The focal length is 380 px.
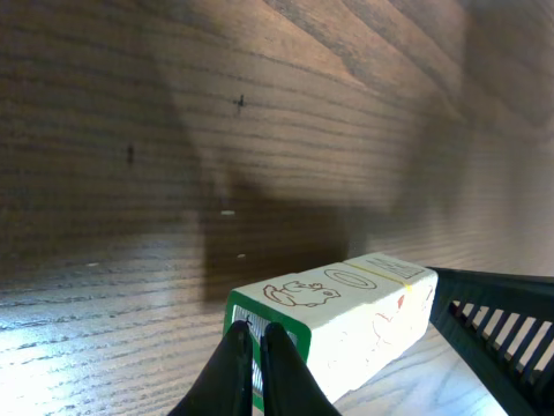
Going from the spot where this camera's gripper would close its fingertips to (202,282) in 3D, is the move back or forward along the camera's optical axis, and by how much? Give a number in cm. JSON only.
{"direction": "forward", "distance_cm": 3.0}

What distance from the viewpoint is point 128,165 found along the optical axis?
0.099 metres

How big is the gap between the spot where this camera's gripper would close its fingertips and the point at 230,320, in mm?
13

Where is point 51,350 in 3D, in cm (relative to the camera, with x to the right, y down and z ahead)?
(-6.1, 3.8, 9.7)

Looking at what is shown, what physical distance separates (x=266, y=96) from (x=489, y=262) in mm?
277

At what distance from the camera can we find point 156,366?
0.396ft

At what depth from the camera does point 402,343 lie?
13.2cm

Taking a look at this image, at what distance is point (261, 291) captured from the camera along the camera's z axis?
0.105 metres

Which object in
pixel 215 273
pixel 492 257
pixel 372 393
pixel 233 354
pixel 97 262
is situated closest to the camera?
pixel 233 354

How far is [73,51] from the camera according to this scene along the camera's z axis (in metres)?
0.084

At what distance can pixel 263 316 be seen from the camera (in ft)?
0.323

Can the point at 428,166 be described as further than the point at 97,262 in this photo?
Yes

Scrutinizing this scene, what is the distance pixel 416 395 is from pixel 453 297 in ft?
0.534

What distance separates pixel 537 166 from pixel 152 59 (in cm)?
35.7

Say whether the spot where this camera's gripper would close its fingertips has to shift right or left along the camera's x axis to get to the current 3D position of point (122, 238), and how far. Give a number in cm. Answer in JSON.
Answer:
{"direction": "left", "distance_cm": 3.7}

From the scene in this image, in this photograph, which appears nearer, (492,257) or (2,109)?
(2,109)

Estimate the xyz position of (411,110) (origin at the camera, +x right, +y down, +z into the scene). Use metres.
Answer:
(0.065, -0.047, 0.184)

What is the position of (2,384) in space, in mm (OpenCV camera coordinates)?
(-70, 45, 90)

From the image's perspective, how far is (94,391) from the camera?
0.107 m

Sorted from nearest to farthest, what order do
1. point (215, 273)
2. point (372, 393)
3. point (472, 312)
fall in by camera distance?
point (215, 273) → point (472, 312) → point (372, 393)

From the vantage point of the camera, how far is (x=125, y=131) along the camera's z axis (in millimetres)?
96

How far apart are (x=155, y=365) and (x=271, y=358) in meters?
0.065

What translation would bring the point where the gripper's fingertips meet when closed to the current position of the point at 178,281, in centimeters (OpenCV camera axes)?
(-2.6, -1.1, 2.3)

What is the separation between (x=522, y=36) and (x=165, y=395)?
0.293m

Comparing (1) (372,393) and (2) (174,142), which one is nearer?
(2) (174,142)

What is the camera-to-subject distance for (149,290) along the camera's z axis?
0.112 meters

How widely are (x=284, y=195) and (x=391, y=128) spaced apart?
0.070m
